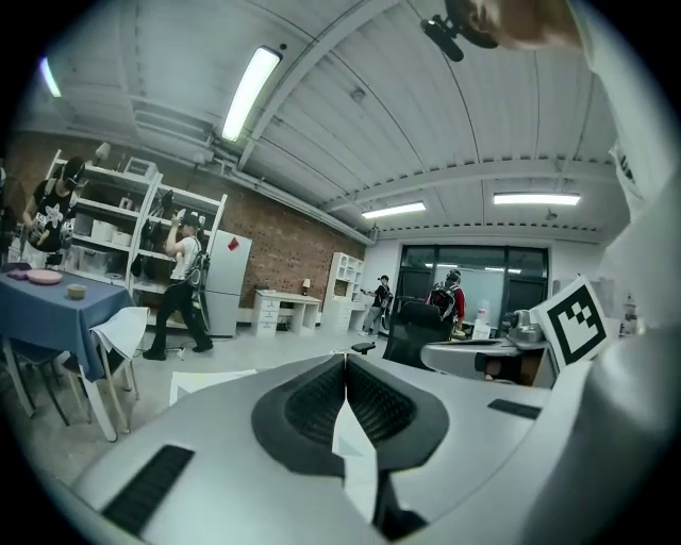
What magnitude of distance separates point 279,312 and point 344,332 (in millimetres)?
1503

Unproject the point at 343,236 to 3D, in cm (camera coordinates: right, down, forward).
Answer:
(-1.5, -103.1, 417.5)

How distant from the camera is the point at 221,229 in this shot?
2.299 metres

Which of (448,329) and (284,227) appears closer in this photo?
(448,329)

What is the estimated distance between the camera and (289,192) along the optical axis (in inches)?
124.32

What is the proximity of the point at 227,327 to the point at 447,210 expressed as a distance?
13.953ft

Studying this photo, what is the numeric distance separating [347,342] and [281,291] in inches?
65.78

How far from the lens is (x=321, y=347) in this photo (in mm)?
2577

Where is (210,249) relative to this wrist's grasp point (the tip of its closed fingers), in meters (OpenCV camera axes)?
(-1.747, -0.396, 1.626)

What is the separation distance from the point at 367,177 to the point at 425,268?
8.799 ft

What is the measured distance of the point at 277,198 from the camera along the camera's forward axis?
2663mm

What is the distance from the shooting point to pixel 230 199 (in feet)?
7.618

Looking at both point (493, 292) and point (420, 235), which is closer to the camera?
point (493, 292)

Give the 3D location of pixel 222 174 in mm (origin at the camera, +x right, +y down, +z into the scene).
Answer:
(-1959, -1656, 1996)

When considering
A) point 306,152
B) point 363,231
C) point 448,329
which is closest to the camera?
point 448,329

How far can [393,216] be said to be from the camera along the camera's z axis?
3.495m

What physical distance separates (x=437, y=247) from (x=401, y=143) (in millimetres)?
2903

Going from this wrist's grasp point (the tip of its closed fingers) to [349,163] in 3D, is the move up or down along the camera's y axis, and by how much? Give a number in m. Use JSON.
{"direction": "up", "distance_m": 1.713}

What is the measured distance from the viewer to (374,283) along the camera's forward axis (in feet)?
14.304

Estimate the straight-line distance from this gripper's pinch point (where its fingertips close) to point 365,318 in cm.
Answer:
403.0

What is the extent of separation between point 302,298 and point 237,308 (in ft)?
3.971

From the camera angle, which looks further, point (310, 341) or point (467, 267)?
point (467, 267)

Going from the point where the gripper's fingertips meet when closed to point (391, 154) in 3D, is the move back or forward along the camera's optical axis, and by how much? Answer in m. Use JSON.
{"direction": "forward", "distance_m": 1.664}

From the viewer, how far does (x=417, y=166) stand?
185.5cm

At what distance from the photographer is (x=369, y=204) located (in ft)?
10.411

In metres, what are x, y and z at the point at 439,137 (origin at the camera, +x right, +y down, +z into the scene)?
(1.063, -1.530, 1.298)

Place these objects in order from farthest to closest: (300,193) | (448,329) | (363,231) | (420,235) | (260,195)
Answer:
(363,231), (420,235), (300,193), (260,195), (448,329)
